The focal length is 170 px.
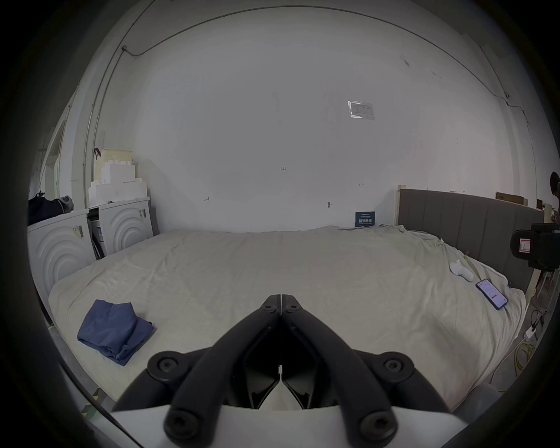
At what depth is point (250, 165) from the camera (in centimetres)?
120.2

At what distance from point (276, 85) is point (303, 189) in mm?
908

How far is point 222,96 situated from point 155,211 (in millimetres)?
1247

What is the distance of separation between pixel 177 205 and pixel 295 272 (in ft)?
4.175

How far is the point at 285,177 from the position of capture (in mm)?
1205

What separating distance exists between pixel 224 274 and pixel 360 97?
1587mm

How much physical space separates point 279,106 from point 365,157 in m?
0.787

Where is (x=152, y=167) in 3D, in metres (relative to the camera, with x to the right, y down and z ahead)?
(-1.252, -0.563, 1.246)

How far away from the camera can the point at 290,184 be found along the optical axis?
1.213 m

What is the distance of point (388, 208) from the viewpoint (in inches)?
46.93

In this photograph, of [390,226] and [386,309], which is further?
[390,226]

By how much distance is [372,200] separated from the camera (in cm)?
119.3

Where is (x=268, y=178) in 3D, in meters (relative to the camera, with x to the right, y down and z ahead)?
(-0.091, -0.351, 1.214)

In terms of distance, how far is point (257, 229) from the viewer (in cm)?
129.9

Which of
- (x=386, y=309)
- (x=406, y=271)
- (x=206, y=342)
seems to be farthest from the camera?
(x=406, y=271)

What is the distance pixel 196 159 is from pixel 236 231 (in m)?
0.707

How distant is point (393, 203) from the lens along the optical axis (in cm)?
117.6

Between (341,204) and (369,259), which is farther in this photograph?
(341,204)

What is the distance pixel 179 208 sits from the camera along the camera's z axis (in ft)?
4.311

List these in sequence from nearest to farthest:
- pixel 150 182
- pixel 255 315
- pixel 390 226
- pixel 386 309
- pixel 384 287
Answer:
pixel 255 315 < pixel 386 309 < pixel 384 287 < pixel 390 226 < pixel 150 182

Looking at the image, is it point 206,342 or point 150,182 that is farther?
point 150,182

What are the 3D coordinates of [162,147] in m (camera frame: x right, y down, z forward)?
(-1.115, -0.729, 1.199)

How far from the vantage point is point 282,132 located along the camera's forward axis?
1.132 m
